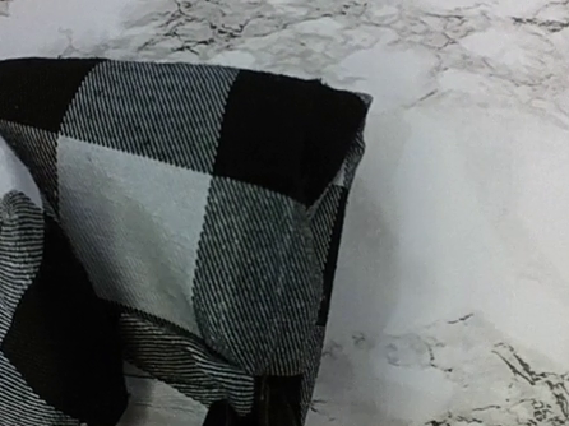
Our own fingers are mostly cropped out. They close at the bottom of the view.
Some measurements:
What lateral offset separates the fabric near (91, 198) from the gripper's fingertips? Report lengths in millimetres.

33 mm to the left.

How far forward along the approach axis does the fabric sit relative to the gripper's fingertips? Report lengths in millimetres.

Approximately 28 mm.

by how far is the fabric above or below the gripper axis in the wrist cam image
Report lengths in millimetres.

The fabric is 43 mm up.

